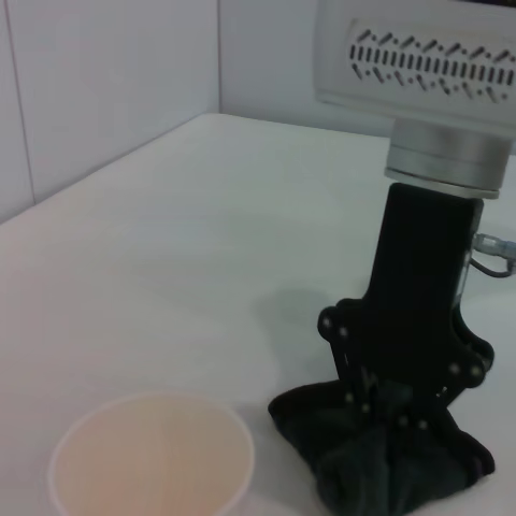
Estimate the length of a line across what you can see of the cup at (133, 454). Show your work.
Actual size ≈ 7.1 cm
Opposite edges: (53, 454), (254, 454)
Apparent size = 254 - 53 = 201 px
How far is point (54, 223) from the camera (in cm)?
58.5
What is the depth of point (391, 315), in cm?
32.6
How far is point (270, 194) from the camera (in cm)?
69.1
